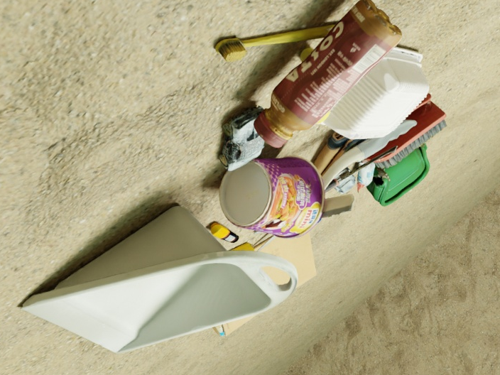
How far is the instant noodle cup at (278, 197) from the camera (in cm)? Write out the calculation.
Opposite edges: (219, 197), (324, 197)
True size across the view ≈ 13.2 cm
Apparent size = 324 - 219 = 105 px
Focal length ≈ 650 px
Distance = focal length × true size / apparent size = 650 × 13.2 / 105 = 81.7 cm
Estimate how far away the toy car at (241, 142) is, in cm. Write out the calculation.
Opposite edges: (242, 110), (242, 166)
True size across the view ≈ 6.3 cm
Apparent size = 166 - 110 = 56 px
Distance = focal length × true size / apparent size = 650 × 6.3 / 56 = 73.1 cm
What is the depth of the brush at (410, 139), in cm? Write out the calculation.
Opposite edges: (377, 166), (439, 107)
True size across the view ≈ 13.9 cm
Apparent size = √((439 - 377)² + (166 - 107)²) = 86 px
Distance = focal length × true size / apparent size = 650 × 13.9 / 86 = 105.1 cm
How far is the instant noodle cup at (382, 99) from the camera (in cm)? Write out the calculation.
Opposite edges: (339, 134), (421, 55)
True size across the view ≈ 15.2 cm
Apparent size = √((421 - 339)² + (134 - 55)²) = 114 px
Distance = focal length × true size / apparent size = 650 × 15.2 / 114 = 86.7 cm
